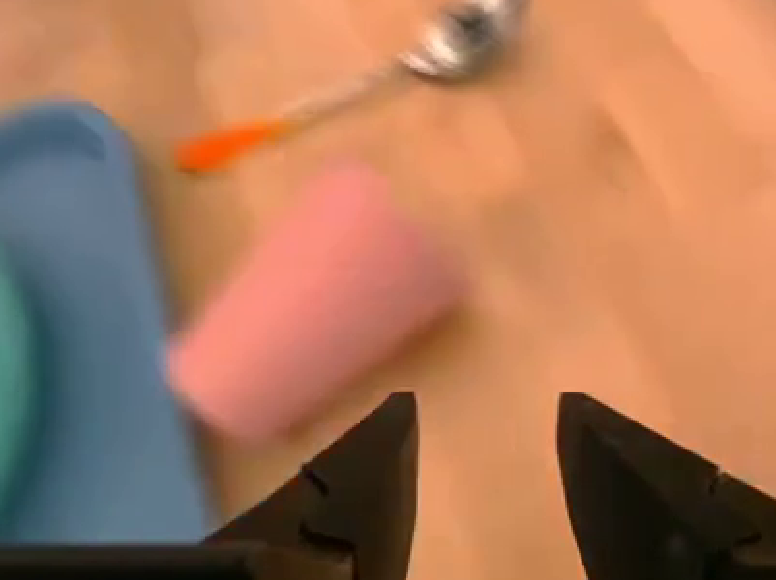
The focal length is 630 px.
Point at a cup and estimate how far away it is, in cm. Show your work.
Location: (347, 281)
Endpoints: (252, 254), (357, 376)
Size in pixels = √((357 - 252)² + (376 - 254)²) = 161 px
Physical size ≈ 6.9 cm
Distance = focal length · physical size / size in pixels = 630 · 6.9 / 161 = 27.0 cm
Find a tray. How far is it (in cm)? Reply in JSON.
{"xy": [37, 174], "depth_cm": 34.9}
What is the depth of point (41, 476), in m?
0.287
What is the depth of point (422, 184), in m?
0.309
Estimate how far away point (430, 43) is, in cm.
32.3
